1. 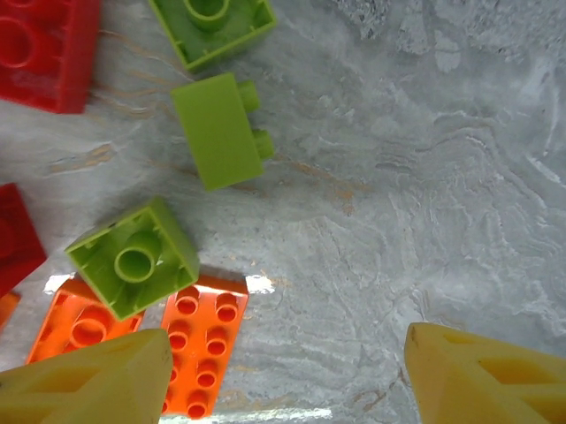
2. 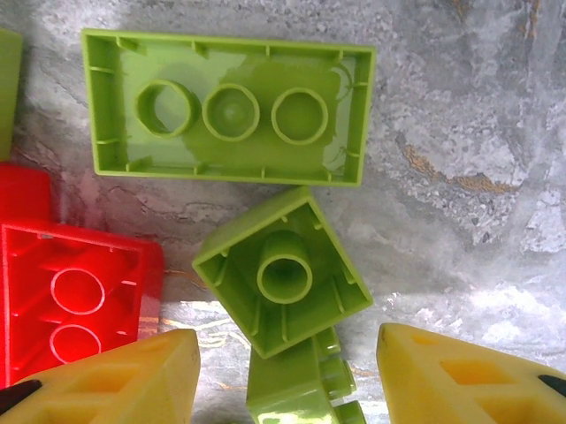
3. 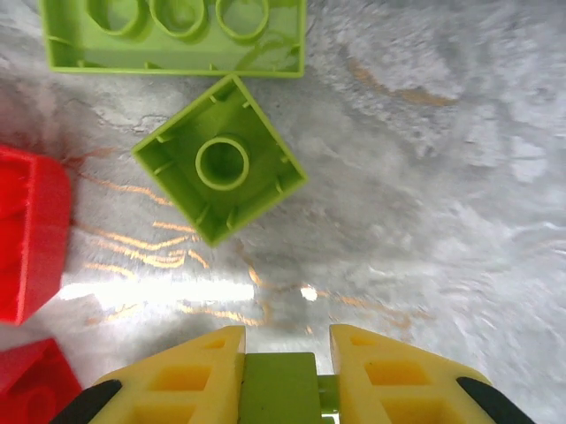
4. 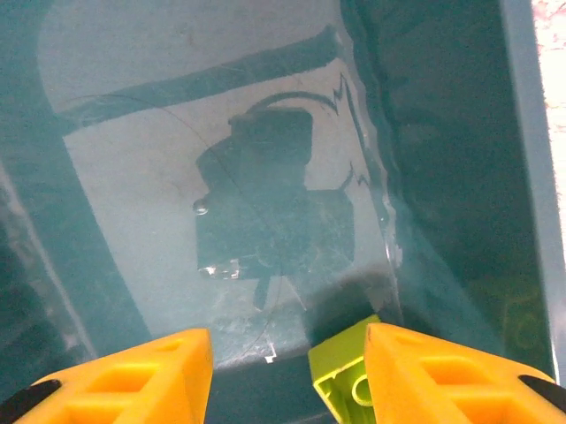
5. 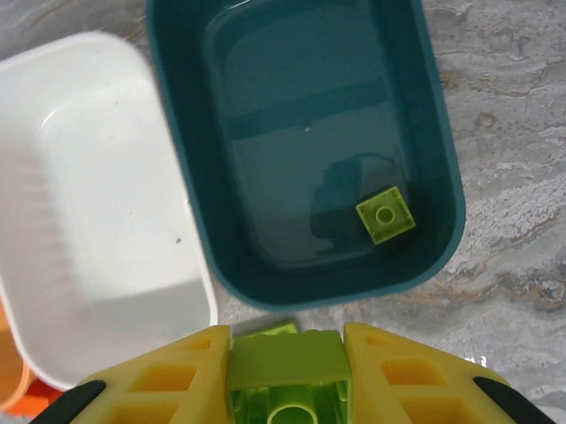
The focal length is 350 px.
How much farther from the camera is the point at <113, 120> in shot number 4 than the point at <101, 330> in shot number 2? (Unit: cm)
3.0
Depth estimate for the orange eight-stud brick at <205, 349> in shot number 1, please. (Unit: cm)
14.4
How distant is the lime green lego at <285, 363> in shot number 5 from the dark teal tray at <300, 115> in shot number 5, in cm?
22.3
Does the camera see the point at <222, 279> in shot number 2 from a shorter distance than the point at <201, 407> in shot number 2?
yes
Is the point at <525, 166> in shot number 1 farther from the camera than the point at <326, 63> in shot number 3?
yes
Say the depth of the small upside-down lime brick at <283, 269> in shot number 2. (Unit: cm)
9.1
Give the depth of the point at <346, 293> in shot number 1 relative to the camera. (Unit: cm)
16.2
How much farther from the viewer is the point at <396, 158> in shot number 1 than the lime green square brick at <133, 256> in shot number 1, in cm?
2.7
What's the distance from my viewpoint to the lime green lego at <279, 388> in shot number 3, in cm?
7.9
